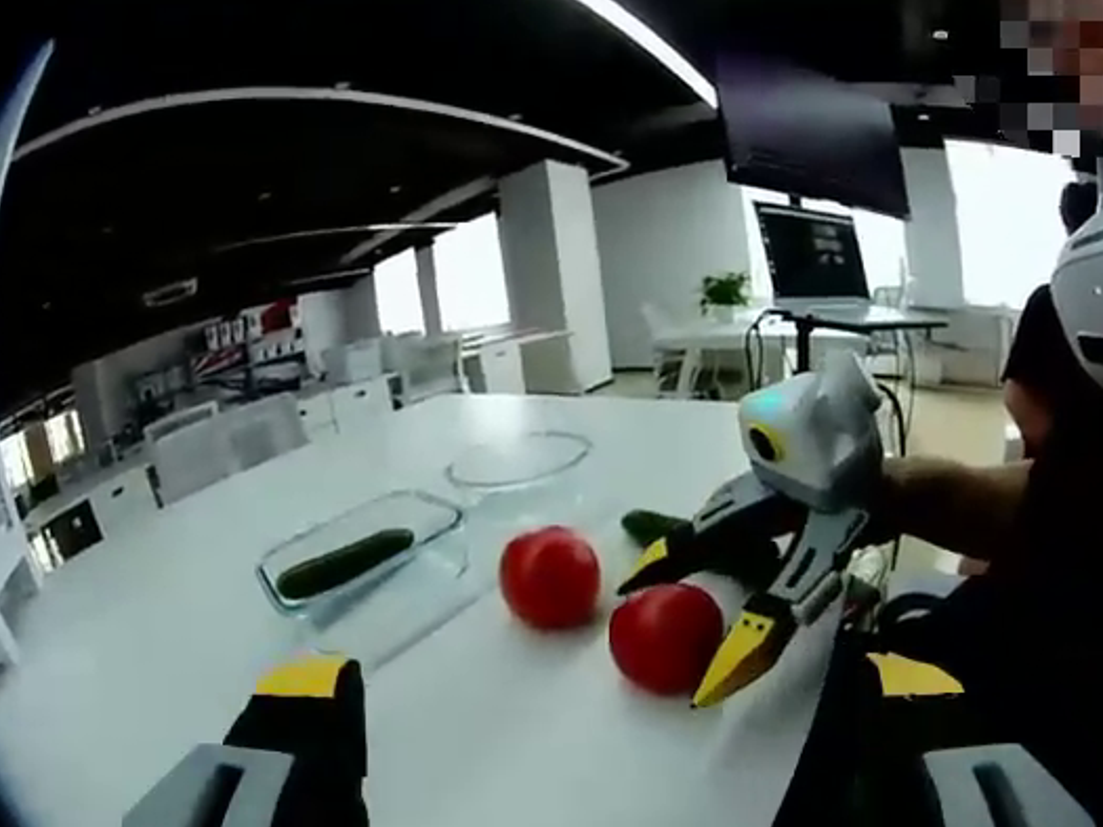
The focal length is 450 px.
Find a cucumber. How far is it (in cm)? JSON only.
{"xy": [309, 578], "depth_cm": 30.8}
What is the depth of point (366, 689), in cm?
24.7
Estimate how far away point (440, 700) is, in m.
0.242
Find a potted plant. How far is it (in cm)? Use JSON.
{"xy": [721, 292], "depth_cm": 270.7}
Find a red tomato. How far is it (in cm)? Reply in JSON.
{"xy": [547, 565], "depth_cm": 29.4}
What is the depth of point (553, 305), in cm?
421.7
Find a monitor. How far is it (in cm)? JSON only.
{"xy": [814, 137], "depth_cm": 71.1}
